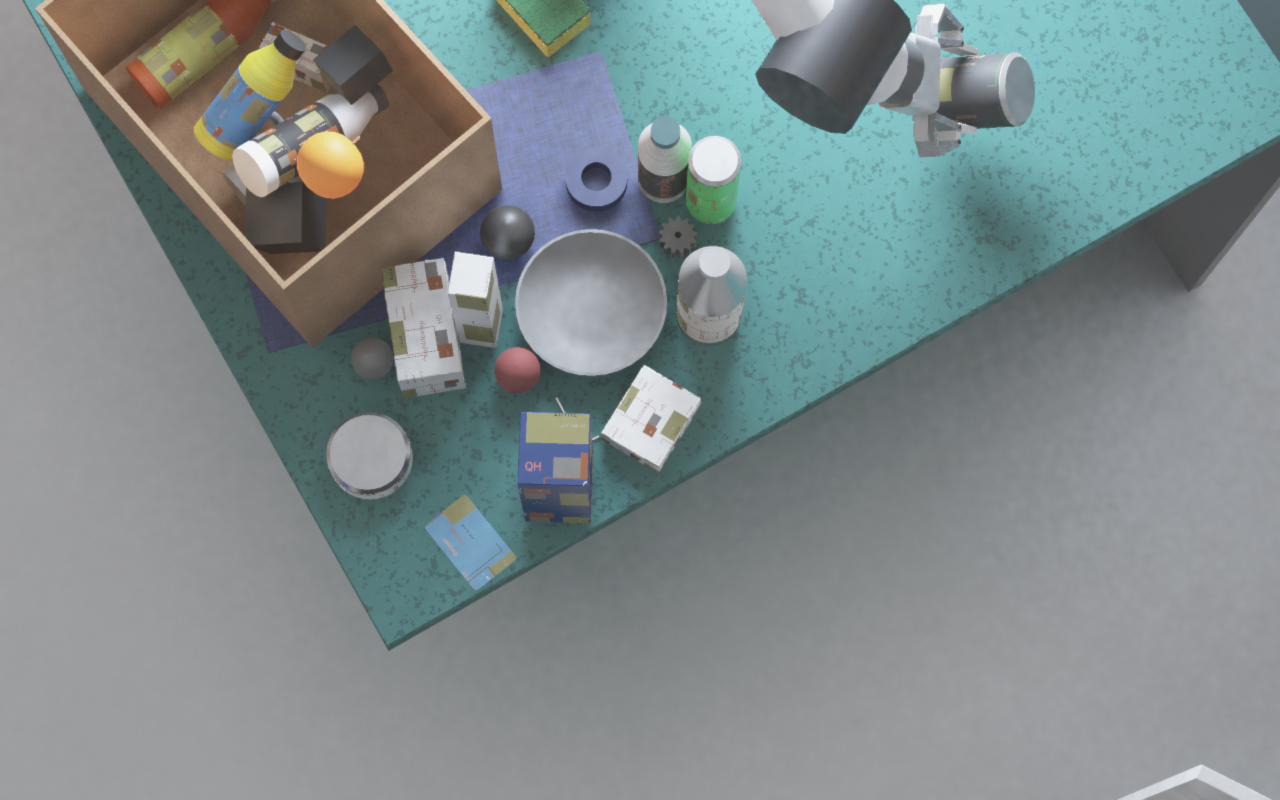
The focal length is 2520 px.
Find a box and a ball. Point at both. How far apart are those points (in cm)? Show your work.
Box: pixel (555, 467), depth ≈ 238.4 cm
Ball: pixel (507, 232), depth ≈ 257.7 cm
Offset in the image plane ≈ 24.2 cm
Depth offset = 257.7 − 238.4 = 19.3 cm
Total distance = √(offset in the image plane² + depth offset²) = √(24.2² + 19.3²) = 31.0 cm
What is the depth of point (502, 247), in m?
2.58
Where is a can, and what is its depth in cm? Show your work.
Position in the image: (987, 90)
Edges: (940, 94), (1034, 88)
Size in the image = √((1034 − 940)² + (94 − 88)²) = 94 px
True size ≈ 9.6 cm
Distance from the camera = focal length × true size / size in the image = 2520 × 9.6 / 94 = 257.4 cm
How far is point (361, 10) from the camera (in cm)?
255.8
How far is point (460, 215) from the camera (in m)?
2.61
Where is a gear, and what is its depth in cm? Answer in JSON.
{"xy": [680, 242], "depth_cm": 261.3}
